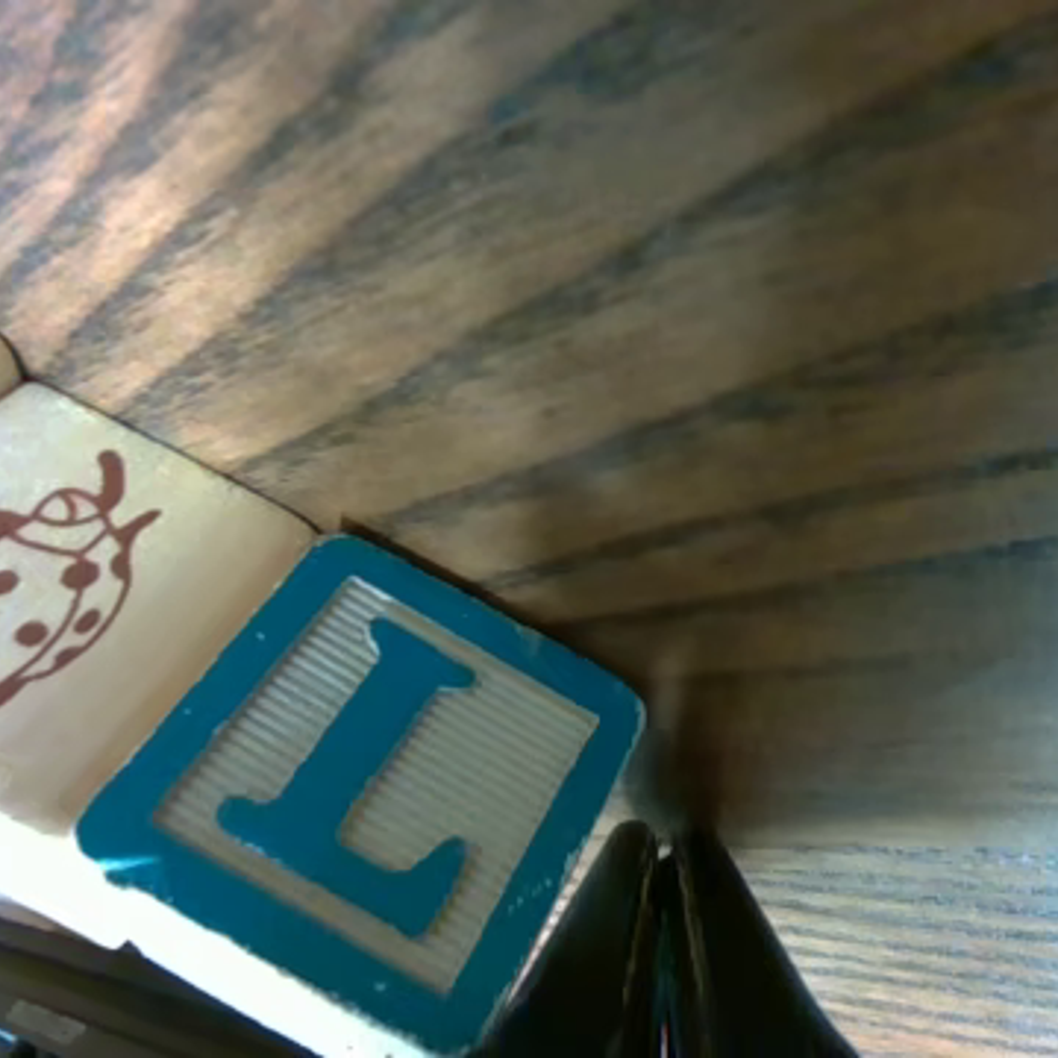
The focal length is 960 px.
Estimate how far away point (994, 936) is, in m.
0.087
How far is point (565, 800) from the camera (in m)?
0.077
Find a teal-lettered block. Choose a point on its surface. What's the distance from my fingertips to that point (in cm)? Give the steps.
Where the fingertips would meet: at (659, 875), depth ≈ 9.5 cm
Teal-lettered block: at (354, 806), depth ≈ 7.4 cm
Ahead = object depth − fingertip depth = 7.4 − 9.5 = -2.1 cm
Right of the fingertips ≈ -2.4 cm
Down from the fingertips ≈ -1.3 cm
Total distance = √(ahead² + right² + down²) = √((-2.1)² + (-2.4)² + (-1.3)²) = 3.4 cm
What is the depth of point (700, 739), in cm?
8.2
